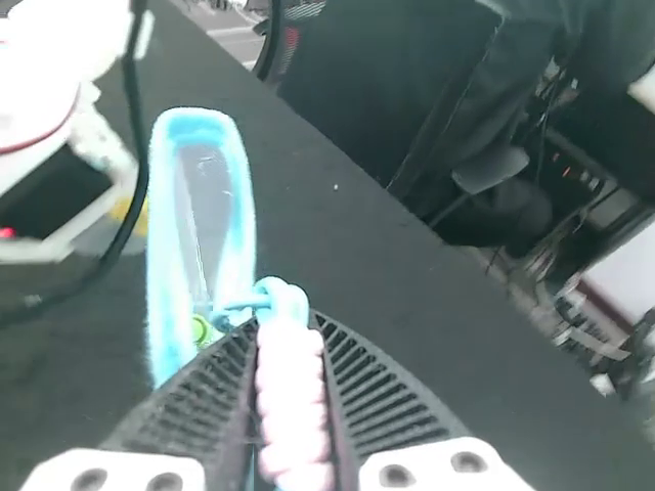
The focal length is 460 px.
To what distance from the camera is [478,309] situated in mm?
466

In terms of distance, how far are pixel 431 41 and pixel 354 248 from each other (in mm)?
337

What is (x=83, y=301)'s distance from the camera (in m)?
0.329

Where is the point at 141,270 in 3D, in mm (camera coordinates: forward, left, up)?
(359, 138, -22)

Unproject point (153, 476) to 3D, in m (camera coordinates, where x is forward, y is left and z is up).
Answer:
(0.075, 0.027, -0.038)

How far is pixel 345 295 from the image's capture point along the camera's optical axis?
1.364 ft

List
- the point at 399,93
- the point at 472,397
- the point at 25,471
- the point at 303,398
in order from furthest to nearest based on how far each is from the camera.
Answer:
the point at 399,93 → the point at 472,397 → the point at 25,471 → the point at 303,398

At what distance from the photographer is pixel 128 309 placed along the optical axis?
1.108ft

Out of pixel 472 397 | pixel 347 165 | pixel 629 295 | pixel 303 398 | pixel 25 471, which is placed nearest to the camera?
pixel 303 398

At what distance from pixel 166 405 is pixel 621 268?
1.701m

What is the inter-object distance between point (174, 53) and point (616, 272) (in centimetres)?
150.7

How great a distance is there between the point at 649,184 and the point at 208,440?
1.392 metres

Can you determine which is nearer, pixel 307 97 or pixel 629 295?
pixel 307 97

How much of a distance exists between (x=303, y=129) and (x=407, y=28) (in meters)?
0.232

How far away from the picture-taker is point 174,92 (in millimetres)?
489

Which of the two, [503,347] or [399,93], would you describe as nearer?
[503,347]

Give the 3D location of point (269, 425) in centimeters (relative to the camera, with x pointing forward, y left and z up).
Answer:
(10.3, 1.1, -4.0)

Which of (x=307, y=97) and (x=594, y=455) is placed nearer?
(x=594, y=455)

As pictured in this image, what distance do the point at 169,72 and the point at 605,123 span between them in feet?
3.589

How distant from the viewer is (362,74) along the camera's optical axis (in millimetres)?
708

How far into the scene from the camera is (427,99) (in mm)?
664

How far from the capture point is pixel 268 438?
10.2 cm

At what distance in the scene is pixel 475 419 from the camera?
39.0 cm
